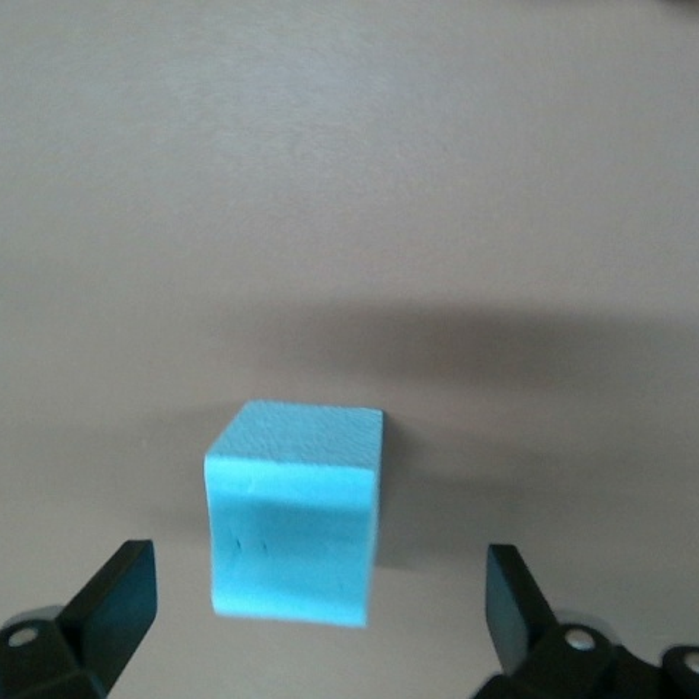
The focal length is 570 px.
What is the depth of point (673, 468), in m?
0.242
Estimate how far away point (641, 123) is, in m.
0.216
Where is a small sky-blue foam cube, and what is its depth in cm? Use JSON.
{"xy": [293, 466], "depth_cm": 19.9}
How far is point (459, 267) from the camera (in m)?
0.236
